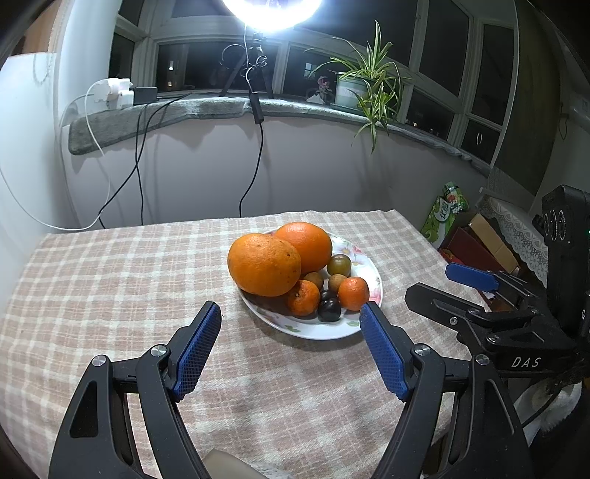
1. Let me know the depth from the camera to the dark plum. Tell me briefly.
Depth: 22.8 centimetres.
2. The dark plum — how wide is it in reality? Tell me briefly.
Close to 2.6 centimetres.
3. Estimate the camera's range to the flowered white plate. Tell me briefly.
About 21.3 centimetres.
